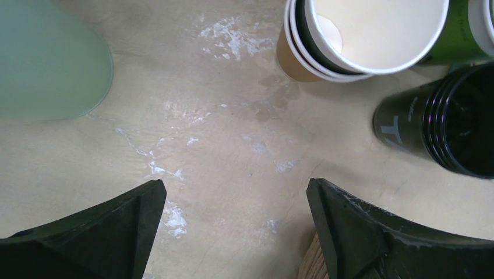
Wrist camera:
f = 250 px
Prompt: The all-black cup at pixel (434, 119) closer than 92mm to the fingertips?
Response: no

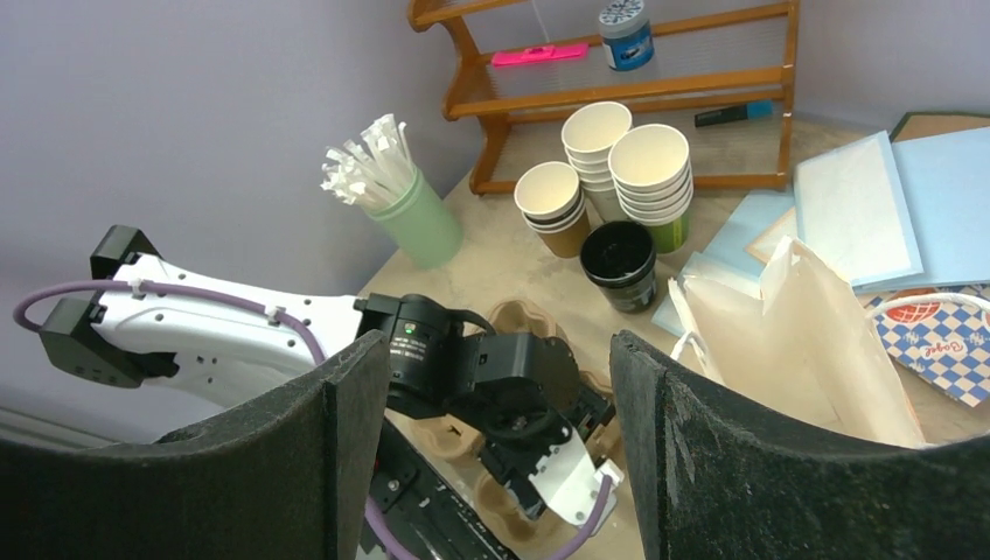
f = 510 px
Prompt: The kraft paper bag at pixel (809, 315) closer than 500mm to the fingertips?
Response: yes

